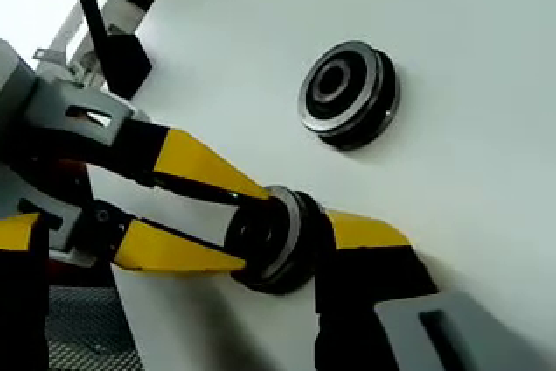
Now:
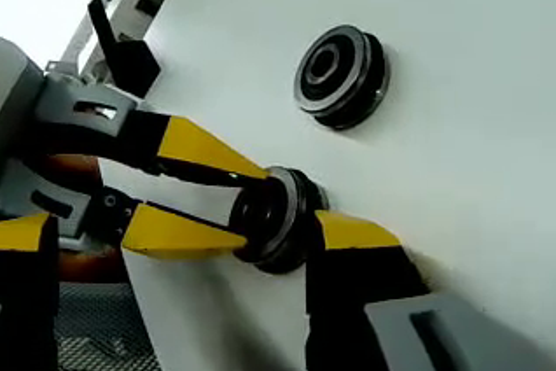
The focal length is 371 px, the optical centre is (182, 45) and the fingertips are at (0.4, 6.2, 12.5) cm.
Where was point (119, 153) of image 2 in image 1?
[112, 162]
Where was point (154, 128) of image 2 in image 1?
[151, 140]
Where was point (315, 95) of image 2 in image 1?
[322, 114]
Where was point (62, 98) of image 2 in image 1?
[53, 102]
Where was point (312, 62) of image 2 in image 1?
[319, 77]
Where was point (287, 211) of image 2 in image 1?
[288, 234]
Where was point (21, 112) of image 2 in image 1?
[10, 115]
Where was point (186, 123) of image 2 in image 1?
[185, 136]
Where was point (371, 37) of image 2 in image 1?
[383, 55]
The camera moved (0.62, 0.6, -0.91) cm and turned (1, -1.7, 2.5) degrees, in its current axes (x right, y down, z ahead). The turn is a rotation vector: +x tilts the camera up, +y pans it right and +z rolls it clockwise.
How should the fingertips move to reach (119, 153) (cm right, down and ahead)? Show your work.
Match in image 1: (112, 162)
Lens distortion: too large to triangulate
Depth by eye ≈ 16.2 cm
Right of the camera ≈ -2.9 cm
Down from the camera ≈ 4.9 cm
From the fingertips = (right, down, depth) − fingertips = (-2.9, 4.9, 16.2) − (0.4, 6.2, 12.5) = (-3.3, -1.3, 3.7) cm
Would the fingertips close on that exact spot? no
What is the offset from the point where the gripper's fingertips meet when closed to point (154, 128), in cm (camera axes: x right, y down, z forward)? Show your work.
Match in image 1: (151, 140)
Lens distortion: small
Without the rotation = (151, 140) rotated by (-1, 1.7, -2.5) degrees = (166, 148)
Disparity in y = 148 − 128 = 20 px
Pixels from centre = 148 − 45 = 103 px
Depth = (focal length × move down − pixels from centre × move ahead) ÷ disparity = (371 × 0.6 − 103 × (-0.91)) ÷ 20 = (222.6 − (-93.73)) ÷ 20 = 316.33 ÷ 20 = 15.8 cm
Right of the camera = (x − centre x) × depth ÷ focal length = (154 − 182) × 15.8 ÷ 371 = -1.2 cm
Down from the camera = (y − centre y) × depth ÷ focal length = (128 − 45) × 15.8 ÷ 371 = 3.5 cm
From the fingertips = (right, down, depth) − fingertips = (-1.2, 3.5, 15.8) − (0.4, 6.2, 12.5) = (-1.6, -2.7, 3.3) cm
Would the fingertips close on that exact spot? no
